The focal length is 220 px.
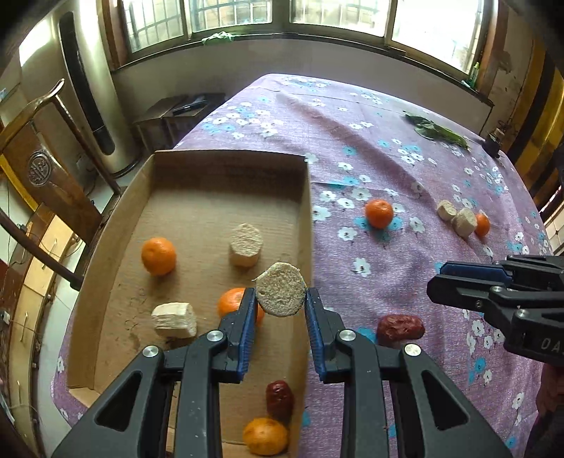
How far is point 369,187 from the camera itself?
273 mm

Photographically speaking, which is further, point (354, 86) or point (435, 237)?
point (354, 86)

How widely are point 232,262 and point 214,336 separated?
0.417ft

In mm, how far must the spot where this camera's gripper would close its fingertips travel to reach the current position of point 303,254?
74

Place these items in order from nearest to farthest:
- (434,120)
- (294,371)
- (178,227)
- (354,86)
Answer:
(294,371) < (178,227) < (434,120) < (354,86)

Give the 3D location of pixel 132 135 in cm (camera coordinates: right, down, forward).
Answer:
(-128.2, -87.6, 138.6)

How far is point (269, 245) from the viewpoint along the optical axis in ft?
0.72

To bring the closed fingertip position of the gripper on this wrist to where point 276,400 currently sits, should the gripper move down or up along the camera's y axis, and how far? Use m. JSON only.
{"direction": "down", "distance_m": 0.085}

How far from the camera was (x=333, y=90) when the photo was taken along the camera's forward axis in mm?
475

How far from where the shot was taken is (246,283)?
0.637 ft

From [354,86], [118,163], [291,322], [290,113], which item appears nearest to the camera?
[291,322]

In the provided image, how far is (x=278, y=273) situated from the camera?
115mm

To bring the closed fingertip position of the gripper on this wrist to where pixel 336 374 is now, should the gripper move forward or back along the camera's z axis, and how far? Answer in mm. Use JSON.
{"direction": "back", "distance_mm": 65}

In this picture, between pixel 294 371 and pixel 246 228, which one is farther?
pixel 246 228

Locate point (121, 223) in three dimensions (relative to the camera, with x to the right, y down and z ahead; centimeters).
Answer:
(-18.0, -1.6, 19.5)

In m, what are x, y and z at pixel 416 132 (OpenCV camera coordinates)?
(0.306, -0.239, 0.381)

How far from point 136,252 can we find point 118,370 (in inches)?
5.10

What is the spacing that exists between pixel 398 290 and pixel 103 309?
30.7cm

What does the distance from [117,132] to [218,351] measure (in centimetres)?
190.3

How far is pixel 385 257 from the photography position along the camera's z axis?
21.6 cm

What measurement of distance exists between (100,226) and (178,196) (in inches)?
22.35

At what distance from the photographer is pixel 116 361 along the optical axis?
137 millimetres

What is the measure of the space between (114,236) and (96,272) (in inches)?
1.81

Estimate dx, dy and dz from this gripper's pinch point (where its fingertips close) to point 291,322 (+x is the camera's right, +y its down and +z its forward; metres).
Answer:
(0.009, 0.039, 0.049)

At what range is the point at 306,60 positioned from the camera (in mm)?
966

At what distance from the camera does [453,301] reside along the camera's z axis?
9.6 centimetres

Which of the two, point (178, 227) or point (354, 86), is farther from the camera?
point (354, 86)
